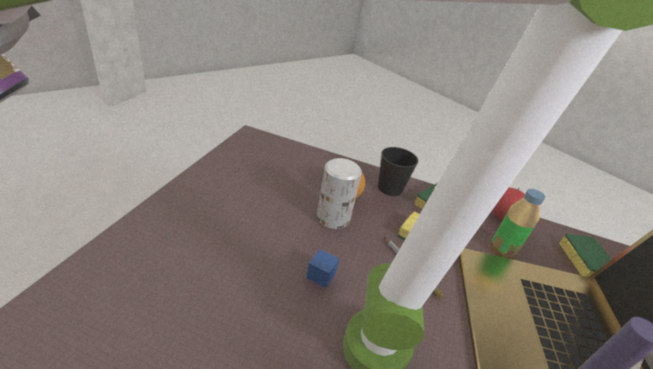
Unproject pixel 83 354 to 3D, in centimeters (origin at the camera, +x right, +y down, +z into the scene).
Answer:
(-29.8, 20.9, 45.2)

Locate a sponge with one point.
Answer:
[584,253]

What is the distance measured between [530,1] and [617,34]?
64 mm

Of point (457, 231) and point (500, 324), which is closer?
point (457, 231)

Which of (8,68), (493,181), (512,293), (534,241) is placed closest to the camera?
(493,181)

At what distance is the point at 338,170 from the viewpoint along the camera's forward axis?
0.641 meters

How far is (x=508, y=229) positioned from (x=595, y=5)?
52.0 centimetres

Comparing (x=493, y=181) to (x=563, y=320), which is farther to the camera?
(x=563, y=320)

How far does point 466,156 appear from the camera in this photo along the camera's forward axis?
30.9 cm

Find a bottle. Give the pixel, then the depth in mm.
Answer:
(517, 224), 652 mm

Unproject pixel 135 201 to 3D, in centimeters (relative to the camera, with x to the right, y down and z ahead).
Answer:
(-98.4, 8.9, 189.7)

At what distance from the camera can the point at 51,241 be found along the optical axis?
5.314ft

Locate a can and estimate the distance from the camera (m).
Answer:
(338, 193), 0.644 m

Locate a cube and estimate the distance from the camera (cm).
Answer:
(322,268), 56.9 cm

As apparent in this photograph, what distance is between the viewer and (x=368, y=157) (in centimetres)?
258.9

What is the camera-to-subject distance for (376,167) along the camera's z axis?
2.950ft

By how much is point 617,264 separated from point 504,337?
0.266 m

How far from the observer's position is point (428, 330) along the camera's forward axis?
0.549 m

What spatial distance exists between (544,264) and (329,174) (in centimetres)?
45.0

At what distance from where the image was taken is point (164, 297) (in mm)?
530

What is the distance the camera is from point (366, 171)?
2.876 feet
